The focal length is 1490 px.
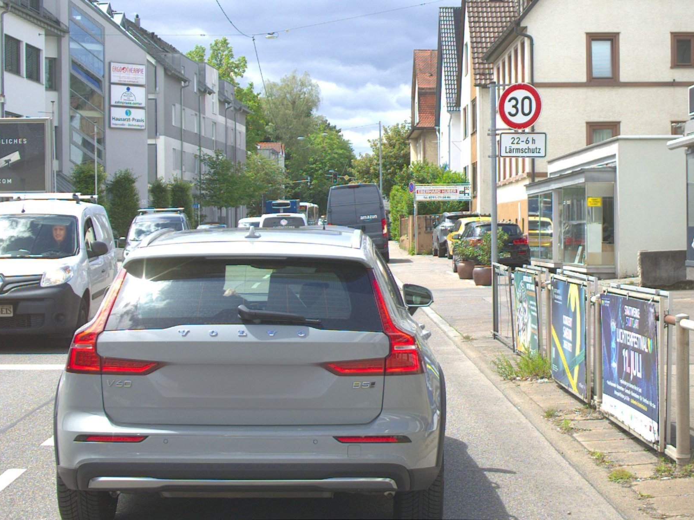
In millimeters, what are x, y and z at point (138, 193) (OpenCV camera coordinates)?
(-9671, -3052, 69100)

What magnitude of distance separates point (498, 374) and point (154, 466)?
9.05 meters

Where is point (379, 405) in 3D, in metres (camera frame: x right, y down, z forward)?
(0.14, 0.61, 6.28)

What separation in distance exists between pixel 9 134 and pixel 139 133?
60.5ft

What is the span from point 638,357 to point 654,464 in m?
0.96

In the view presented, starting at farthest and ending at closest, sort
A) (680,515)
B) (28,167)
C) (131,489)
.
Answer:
(28,167)
(680,515)
(131,489)

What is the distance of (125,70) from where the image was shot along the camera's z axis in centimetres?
7201

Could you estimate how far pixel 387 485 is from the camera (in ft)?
20.5

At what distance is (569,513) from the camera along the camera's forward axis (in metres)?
7.90

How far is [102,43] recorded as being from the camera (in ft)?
236

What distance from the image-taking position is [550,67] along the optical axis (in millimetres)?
47716

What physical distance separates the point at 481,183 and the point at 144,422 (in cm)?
5846

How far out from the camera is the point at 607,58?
47.9m

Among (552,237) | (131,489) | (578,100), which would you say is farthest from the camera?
(578,100)

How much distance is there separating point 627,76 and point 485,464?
39.7 meters

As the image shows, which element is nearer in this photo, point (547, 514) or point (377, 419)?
point (377, 419)

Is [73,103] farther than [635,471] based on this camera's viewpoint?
Yes

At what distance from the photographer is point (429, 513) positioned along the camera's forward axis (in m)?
6.83

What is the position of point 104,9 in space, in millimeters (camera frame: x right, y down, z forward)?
(-11623, -11960, 71363)

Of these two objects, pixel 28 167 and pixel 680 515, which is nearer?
pixel 680 515

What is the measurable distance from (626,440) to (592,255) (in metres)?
26.0

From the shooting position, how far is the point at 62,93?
231 feet

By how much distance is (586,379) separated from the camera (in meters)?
12.1
